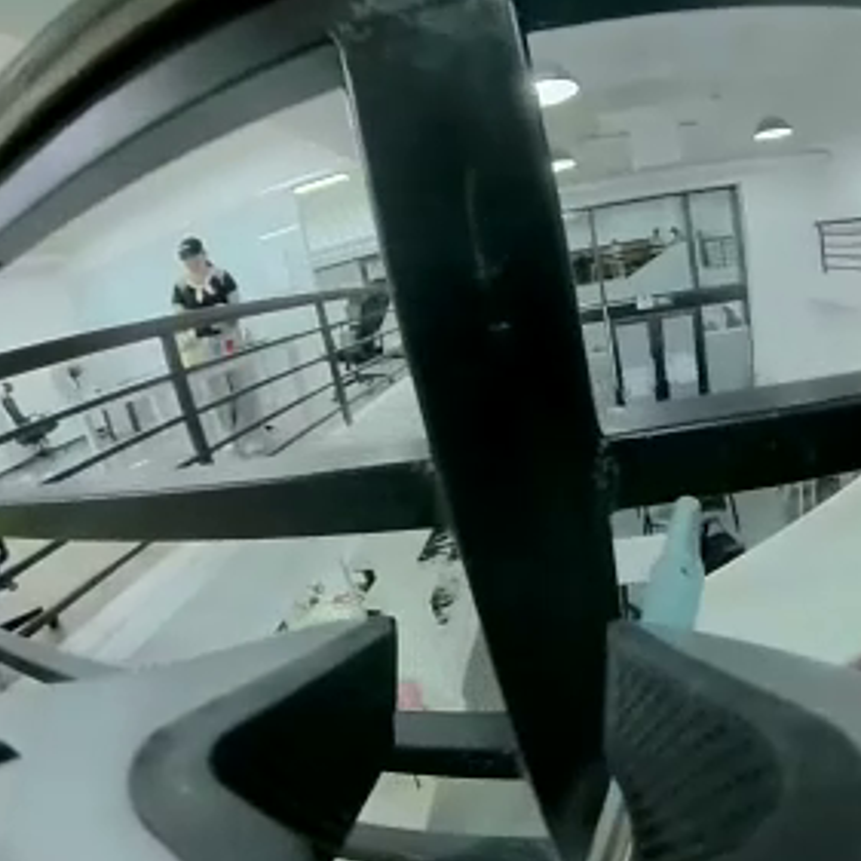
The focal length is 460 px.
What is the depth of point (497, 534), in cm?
16.9
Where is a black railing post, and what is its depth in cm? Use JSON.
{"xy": [485, 338], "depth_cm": 14.8}
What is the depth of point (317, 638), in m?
0.09
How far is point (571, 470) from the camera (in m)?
0.16
